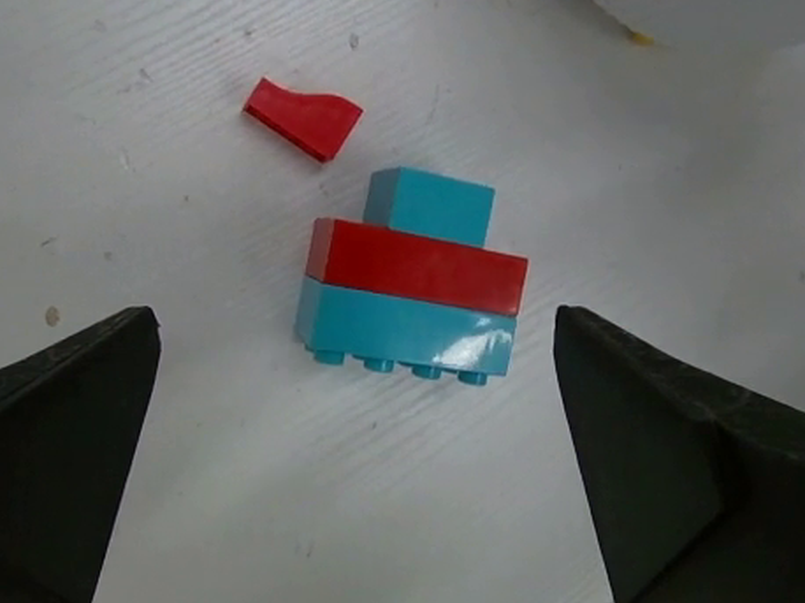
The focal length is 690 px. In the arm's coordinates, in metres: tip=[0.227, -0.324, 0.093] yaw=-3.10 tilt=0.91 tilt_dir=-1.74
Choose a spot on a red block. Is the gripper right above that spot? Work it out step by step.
Red block: pixel (355, 255)
Going straight down, the gripper lands at: (308, 301)
Offset right in the picture ≈ 0.014 m
Offset up in the picture ≈ 0.013 m
Picture right, in the arm's axes = (cos(yaw), sin(yaw)) = (cos(-3.10), sin(-3.10)) = (-0.999, -0.042)
Picture up, in the arm's axes = (-sin(yaw), cos(yaw)) = (0.042, -0.999)
Move = offset right × picture right + offset up × picture up = 0.014 × (-0.999, -0.042) + 0.013 × (0.042, -0.999) = (-0.013, -0.014) m
Goal = tip + move = (0.227, -0.324) + (-0.013, -0.014) = (0.214, -0.338) m
Distance to move = √((-0.013)² + (-0.014)²) = 0.019 m
Lined up (within 0.02 m)? 0.019 < 0.02, so yes
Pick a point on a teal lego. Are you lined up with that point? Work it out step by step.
Teal lego: pixel (378, 329)
Going straight down, the gripper lands at: (308, 301)
Offset right in the picture ≈ 0.021 m
Offset up in the picture ≈ -0.009 m
Picture right, in the arm's axes = (cos(yaw), sin(yaw)) = (cos(-3.10), sin(-3.10)) = (-0.999, -0.042)
Picture up, in the arm's axes = (-sin(yaw), cos(yaw)) = (0.042, -0.999)
Move = offset right × picture right + offset up × picture up = 0.021 × (-0.999, -0.042) + (-0.009) × (0.042, -0.999) = (-0.021, 0.008) m
Goal = tip + move = (0.227, -0.324) + (-0.021, 0.008) = (0.206, -0.316) m
Distance to move = √((-0.021)² + 0.008²) = 0.022 m
Lined up (within 0.02 m)? 0.022 ≥ 0.02, so no
